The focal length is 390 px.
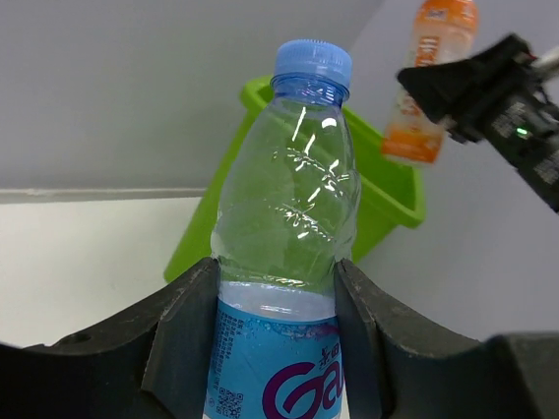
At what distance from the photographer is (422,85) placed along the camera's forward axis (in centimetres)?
38.9

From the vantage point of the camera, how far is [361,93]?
0.887 meters

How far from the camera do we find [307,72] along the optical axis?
0.144m

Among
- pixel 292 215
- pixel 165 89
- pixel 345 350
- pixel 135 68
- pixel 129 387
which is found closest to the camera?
pixel 129 387

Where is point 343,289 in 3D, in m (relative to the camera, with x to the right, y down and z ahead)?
(0.019, 0.024, 0.111)

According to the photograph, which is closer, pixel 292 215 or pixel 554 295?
pixel 292 215

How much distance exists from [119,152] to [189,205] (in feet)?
0.682

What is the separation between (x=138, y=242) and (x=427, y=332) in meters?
0.717

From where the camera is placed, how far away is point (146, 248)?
0.724 meters

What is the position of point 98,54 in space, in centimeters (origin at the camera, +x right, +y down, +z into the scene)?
(-26.6, -22.8, 58.1)

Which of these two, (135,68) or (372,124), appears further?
(372,124)

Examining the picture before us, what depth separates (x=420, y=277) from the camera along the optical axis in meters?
0.812

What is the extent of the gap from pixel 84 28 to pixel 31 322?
40.6cm

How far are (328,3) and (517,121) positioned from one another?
55.2 cm

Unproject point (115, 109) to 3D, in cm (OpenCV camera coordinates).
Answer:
(-27.8, -16.9, 66.6)

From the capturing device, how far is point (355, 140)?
733 millimetres

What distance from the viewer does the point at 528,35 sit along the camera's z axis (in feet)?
2.205

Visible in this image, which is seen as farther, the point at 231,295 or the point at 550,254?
the point at 550,254

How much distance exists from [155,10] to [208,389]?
0.601 metres

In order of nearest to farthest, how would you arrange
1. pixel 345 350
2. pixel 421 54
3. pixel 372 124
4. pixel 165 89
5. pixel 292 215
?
pixel 345 350 → pixel 292 215 → pixel 421 54 → pixel 165 89 → pixel 372 124

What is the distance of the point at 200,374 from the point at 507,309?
764mm

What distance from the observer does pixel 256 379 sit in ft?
0.384

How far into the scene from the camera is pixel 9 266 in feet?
1.836
